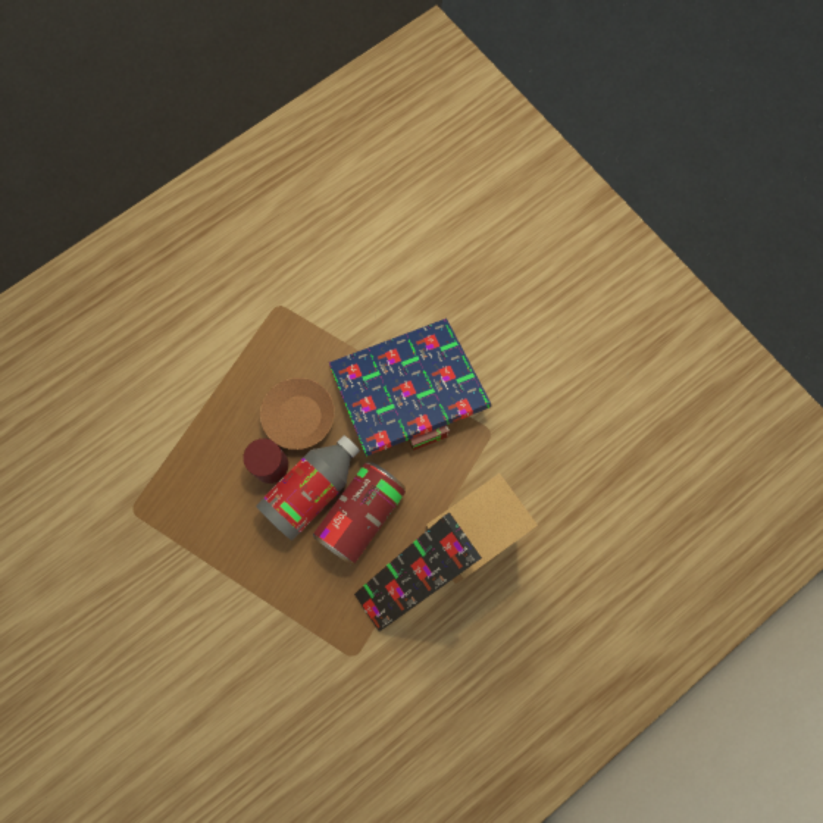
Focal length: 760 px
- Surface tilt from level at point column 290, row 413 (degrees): 0
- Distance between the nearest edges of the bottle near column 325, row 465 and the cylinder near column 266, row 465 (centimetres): 0.9
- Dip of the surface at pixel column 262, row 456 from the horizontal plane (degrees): 0
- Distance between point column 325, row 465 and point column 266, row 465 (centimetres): 7.6
